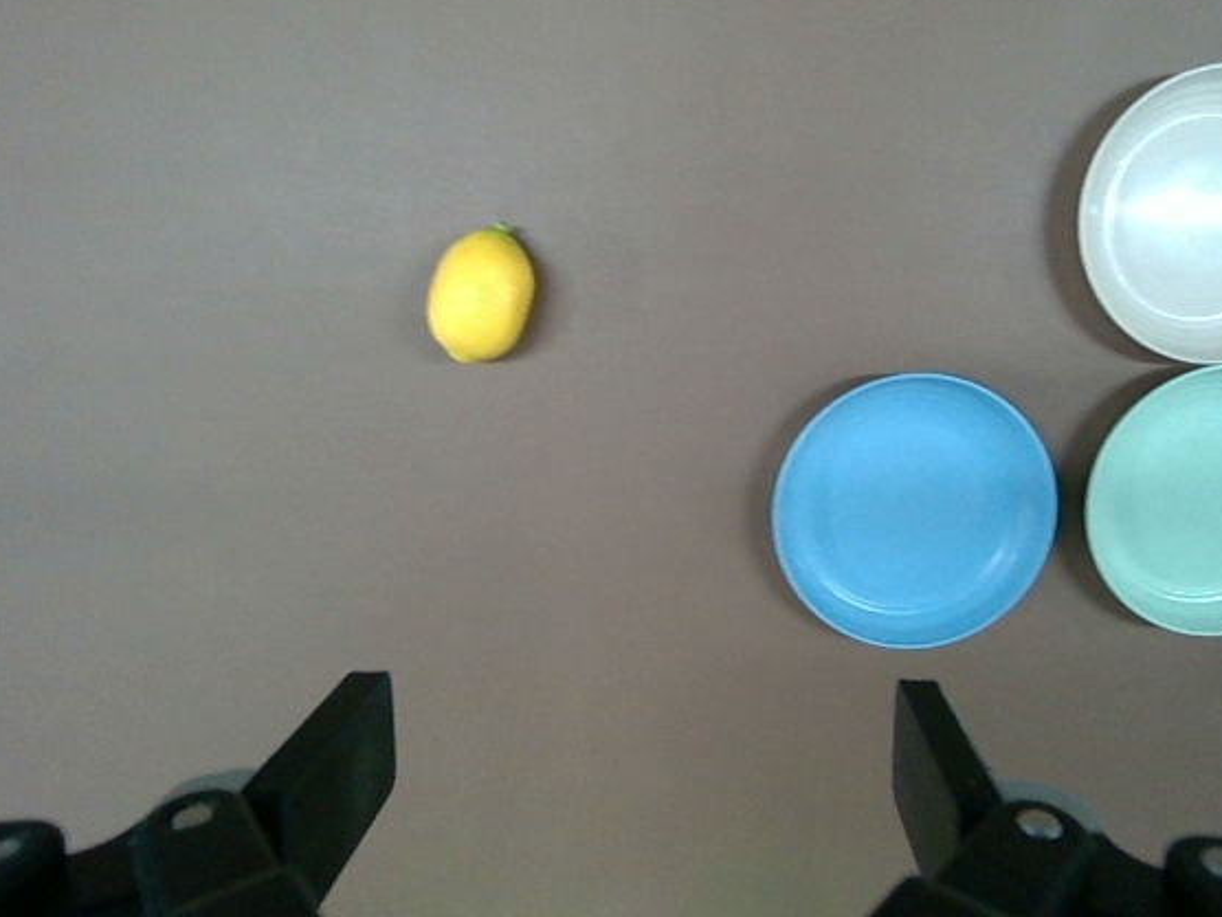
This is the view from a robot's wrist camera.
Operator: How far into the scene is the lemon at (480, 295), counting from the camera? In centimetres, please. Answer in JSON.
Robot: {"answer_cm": 53.0}
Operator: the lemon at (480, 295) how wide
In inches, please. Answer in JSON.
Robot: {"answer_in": 2.5}
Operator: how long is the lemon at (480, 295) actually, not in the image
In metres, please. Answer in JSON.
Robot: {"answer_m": 0.093}
